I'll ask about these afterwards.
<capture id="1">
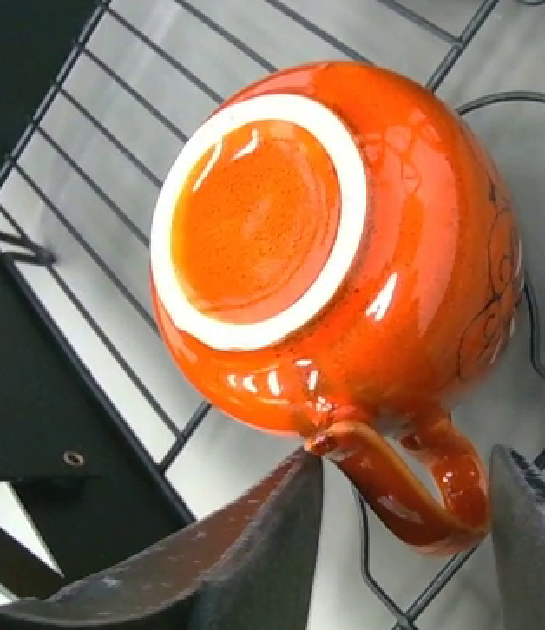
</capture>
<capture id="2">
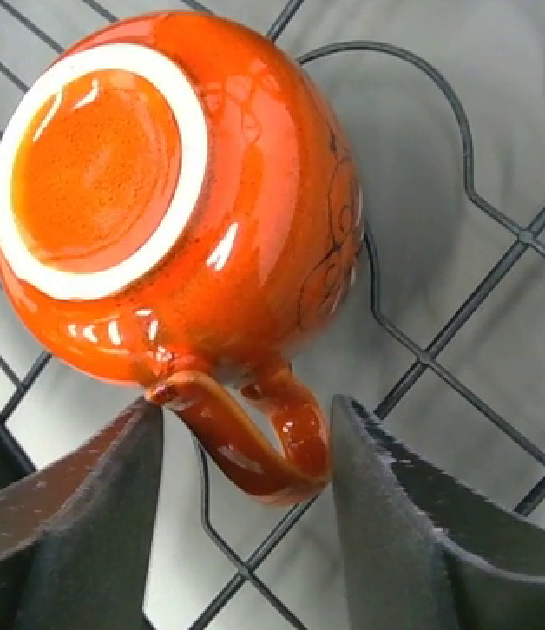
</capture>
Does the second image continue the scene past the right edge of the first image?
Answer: Yes.
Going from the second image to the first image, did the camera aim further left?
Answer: Yes.
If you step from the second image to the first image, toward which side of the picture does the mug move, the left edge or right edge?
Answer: Right edge.
